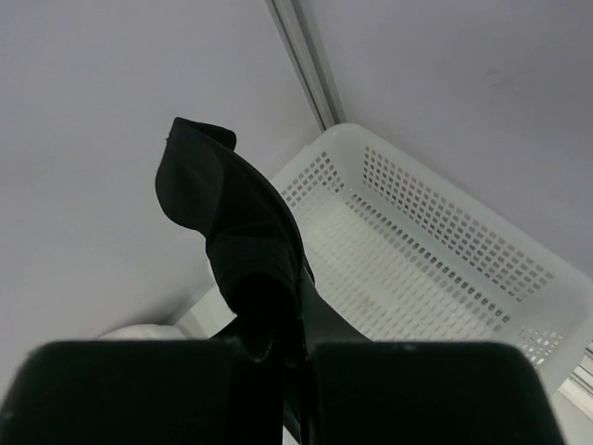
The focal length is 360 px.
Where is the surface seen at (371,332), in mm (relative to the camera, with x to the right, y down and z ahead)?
(97, 138, 458)

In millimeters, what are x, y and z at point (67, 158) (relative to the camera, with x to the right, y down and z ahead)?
(-189, -54, 298)

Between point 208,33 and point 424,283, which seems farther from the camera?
point 424,283

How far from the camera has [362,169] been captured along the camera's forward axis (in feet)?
1.621

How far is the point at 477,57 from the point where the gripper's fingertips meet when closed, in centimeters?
18.6

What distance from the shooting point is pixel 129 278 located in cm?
44.6

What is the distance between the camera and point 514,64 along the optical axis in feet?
0.680

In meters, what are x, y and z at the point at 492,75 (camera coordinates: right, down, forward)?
(0.125, -0.094, 0.227)

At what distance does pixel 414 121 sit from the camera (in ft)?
1.142

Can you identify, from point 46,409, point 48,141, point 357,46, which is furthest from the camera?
point 357,46

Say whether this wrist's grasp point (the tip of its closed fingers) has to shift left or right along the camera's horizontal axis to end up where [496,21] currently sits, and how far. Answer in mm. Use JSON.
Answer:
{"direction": "right", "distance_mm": 111}

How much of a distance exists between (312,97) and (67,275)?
34.2 cm

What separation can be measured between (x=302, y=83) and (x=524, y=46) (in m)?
0.264

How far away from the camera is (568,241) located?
302 millimetres

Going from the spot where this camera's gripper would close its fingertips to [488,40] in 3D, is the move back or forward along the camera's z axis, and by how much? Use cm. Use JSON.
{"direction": "forward", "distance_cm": 5.8}

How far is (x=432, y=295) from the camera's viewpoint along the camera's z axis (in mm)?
452

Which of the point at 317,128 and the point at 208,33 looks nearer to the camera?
the point at 208,33

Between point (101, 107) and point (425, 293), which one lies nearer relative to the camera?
point (101, 107)

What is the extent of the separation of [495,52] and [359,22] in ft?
0.389

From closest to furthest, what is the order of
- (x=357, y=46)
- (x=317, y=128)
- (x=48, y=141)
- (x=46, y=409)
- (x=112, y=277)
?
1. (x=46, y=409)
2. (x=48, y=141)
3. (x=357, y=46)
4. (x=112, y=277)
5. (x=317, y=128)

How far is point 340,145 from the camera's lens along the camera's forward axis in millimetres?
472

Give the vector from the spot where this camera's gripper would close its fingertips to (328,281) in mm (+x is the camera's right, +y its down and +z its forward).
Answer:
(48, 59, 349)

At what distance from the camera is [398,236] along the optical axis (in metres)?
0.491

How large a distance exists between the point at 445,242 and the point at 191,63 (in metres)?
0.349

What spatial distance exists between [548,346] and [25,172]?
481 mm

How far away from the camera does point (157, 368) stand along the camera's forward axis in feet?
0.108

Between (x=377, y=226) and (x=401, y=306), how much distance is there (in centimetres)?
11.3
